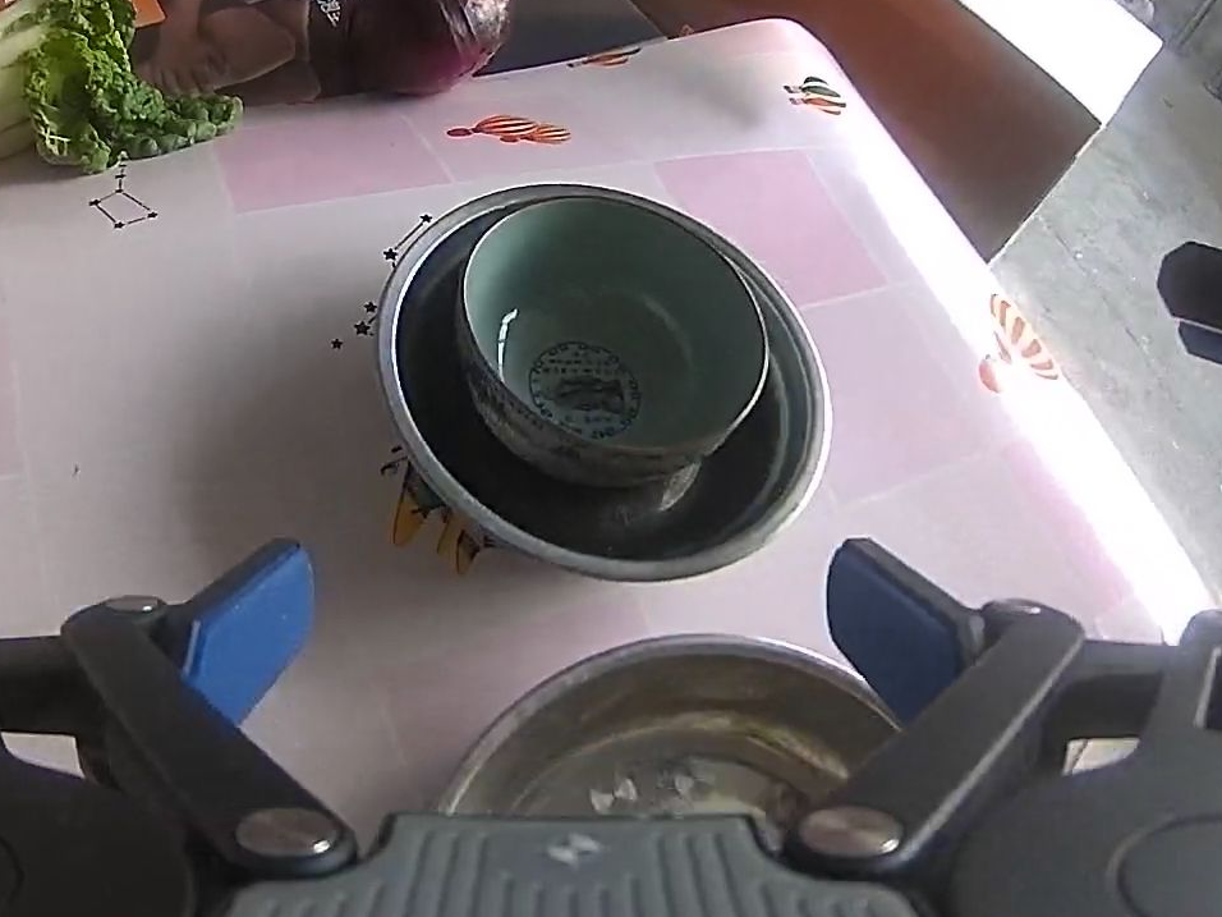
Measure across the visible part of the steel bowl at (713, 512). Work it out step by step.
Real size ≈ 16.8 cm
Edge pixels: (383, 298), (822, 467)
Size in the image = sqrt((822 - 383)^2 + (467 - 298)^2) = 470 px
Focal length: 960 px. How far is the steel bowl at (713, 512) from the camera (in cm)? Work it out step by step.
Depth = focal length * real size / size in the image = 960 * 16.8 / 470 = 34.3 cm
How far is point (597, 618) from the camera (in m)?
0.329
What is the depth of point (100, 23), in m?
0.415
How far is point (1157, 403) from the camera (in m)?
1.226
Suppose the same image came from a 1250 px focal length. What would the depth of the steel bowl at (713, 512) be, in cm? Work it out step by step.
Depth = focal length * real size / size in the image = 1250 * 16.8 / 470 = 44.7 cm
